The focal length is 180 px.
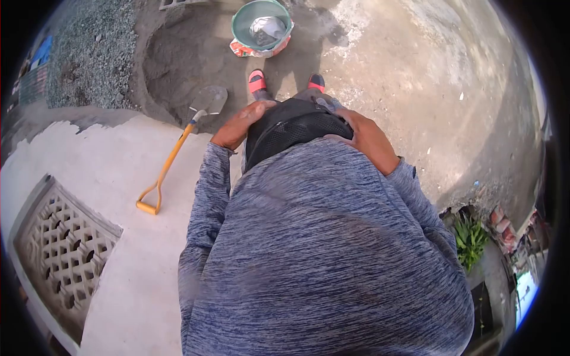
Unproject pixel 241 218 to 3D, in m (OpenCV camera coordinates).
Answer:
(-0.062, 0.062, 0.301)

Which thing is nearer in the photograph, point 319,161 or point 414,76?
point 319,161

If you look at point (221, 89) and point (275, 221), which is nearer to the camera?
point (275, 221)

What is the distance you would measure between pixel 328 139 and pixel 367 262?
21.3 cm

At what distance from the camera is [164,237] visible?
1.840 ft

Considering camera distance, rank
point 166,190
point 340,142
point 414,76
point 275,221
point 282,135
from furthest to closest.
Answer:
point 414,76, point 166,190, point 282,135, point 340,142, point 275,221

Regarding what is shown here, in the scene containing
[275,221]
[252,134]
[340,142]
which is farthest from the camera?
[252,134]

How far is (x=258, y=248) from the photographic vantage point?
241 mm

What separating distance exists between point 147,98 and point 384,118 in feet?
6.403

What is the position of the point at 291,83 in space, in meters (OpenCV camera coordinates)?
(0.093, -0.696, 1.156)

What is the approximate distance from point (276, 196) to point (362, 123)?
203mm

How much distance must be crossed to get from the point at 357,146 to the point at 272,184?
169mm

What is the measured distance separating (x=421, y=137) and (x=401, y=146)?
23.9cm

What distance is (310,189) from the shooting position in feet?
0.938

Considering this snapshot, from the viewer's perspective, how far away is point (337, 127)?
0.315 m

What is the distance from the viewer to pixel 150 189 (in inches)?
27.94

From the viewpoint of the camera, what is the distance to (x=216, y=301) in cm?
19.8

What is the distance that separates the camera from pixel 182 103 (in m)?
1.234

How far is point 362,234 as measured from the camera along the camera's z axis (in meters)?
0.202

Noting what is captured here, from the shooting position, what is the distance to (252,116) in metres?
0.335

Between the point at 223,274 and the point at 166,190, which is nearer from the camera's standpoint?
the point at 223,274

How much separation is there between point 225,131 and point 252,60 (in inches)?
40.38

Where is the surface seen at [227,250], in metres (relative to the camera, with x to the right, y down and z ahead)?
(-0.077, 0.105, 0.259)
